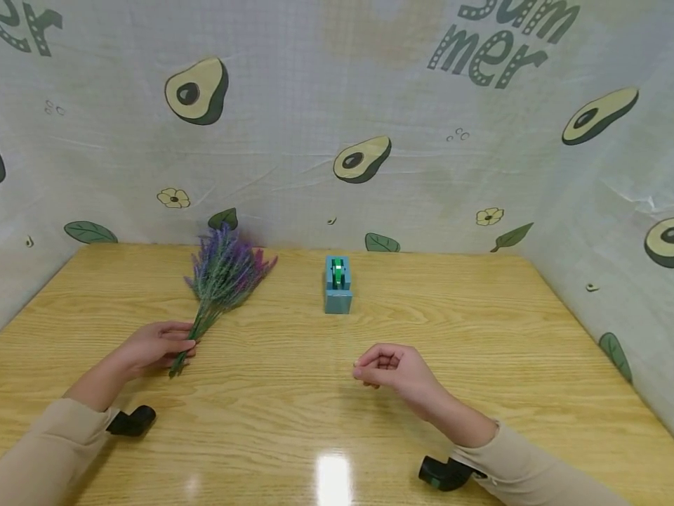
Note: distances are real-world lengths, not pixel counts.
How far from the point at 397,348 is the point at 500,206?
0.423 meters

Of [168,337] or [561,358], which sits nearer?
[168,337]

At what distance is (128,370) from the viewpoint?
383 mm

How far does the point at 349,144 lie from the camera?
524 millimetres

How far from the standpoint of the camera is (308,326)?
555 millimetres

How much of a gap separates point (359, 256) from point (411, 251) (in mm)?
125

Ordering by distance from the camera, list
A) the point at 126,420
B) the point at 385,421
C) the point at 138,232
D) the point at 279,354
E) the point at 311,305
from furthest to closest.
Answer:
the point at 138,232 → the point at 311,305 → the point at 279,354 → the point at 385,421 → the point at 126,420

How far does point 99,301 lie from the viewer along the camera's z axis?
55.8cm

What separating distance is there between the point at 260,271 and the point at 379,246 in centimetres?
27.4

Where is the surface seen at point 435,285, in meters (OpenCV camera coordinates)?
(0.202, 0.074, 0.669)

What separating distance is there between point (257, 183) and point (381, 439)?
1.593 feet

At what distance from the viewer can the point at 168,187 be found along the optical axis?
579 millimetres

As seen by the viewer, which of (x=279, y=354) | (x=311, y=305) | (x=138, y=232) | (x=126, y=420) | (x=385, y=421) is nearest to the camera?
(x=126, y=420)

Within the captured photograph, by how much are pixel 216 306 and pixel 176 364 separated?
0.128 meters

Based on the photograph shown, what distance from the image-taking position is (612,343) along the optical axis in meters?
0.544

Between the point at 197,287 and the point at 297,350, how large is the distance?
215 millimetres

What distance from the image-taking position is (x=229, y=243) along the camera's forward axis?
601mm

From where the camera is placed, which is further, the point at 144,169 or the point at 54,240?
the point at 54,240

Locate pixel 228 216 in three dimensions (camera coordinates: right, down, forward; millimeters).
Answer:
(-222, -82, 647)

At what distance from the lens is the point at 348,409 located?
1.467 ft

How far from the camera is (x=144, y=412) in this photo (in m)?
0.386

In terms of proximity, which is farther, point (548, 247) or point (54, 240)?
point (548, 247)

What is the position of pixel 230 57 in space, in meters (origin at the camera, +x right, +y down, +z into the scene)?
(-0.142, -0.289, 0.424)
